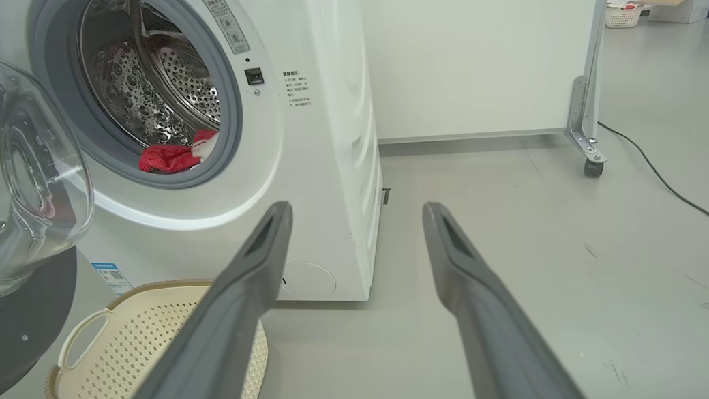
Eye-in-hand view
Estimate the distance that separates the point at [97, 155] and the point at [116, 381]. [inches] 13.1
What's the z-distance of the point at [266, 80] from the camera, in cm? 38.3
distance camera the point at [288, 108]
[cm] 38.7
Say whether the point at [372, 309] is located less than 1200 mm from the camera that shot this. yep
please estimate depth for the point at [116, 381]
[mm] 435
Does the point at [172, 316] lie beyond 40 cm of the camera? yep
